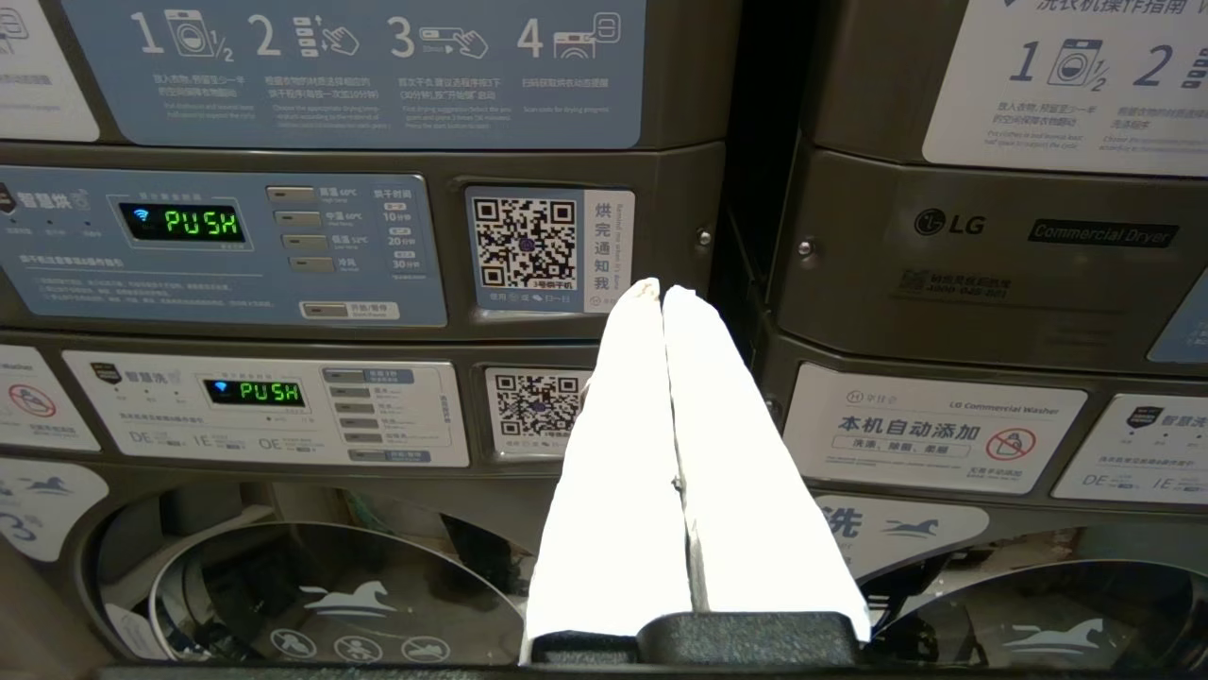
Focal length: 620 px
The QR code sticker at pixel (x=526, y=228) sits 37.7 centimetres from the camera.
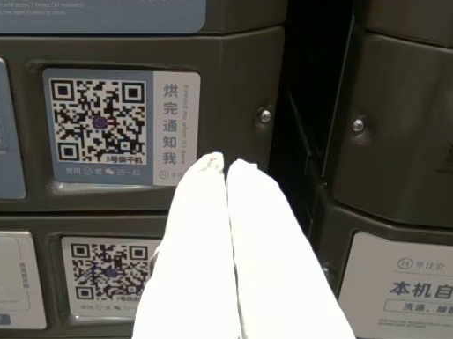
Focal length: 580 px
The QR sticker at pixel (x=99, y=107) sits 37.9 centimetres from the camera.
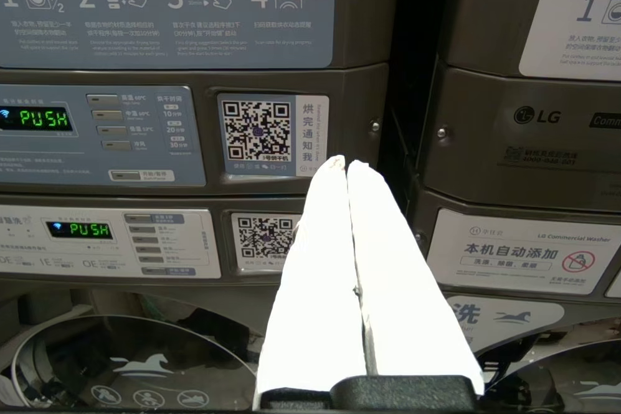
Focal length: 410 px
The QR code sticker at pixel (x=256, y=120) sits 37.8 centimetres from the camera.
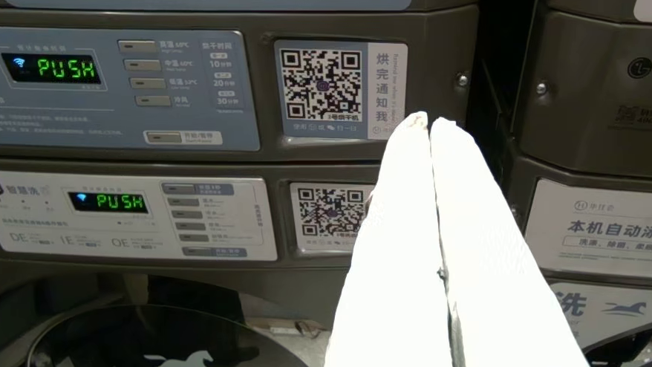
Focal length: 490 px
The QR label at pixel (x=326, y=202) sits 45.7 centimetres from the camera.
